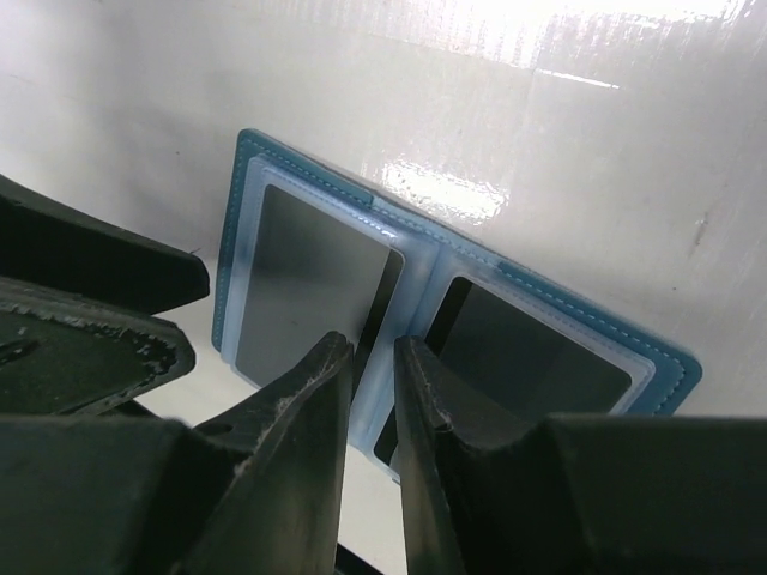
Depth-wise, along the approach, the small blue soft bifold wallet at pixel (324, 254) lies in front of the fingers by 26 mm.
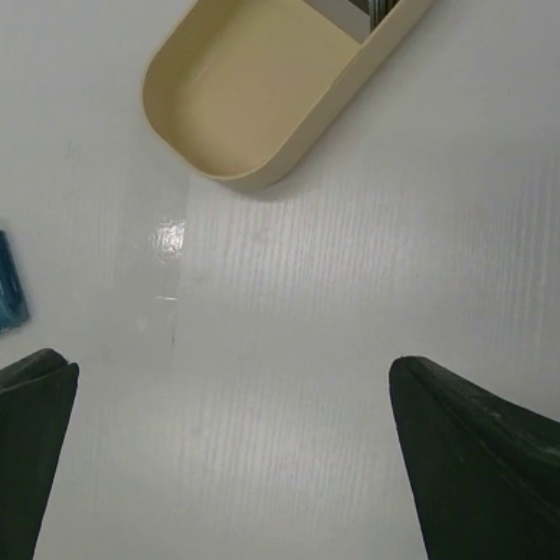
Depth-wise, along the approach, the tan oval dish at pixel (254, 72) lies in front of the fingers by 247 mm.
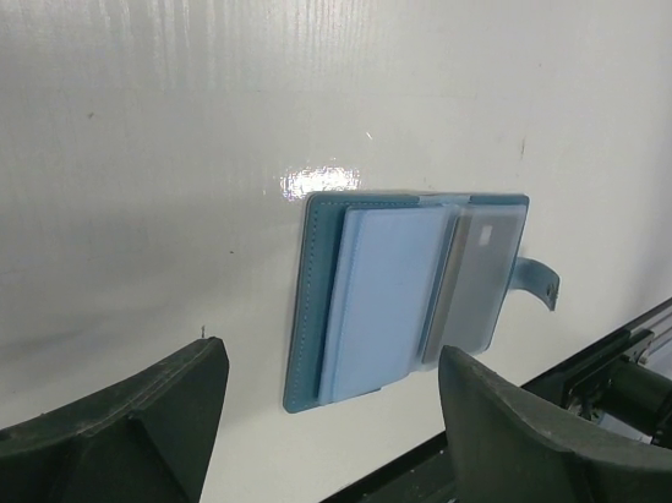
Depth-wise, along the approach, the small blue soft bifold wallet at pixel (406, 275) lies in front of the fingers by 71 mm.
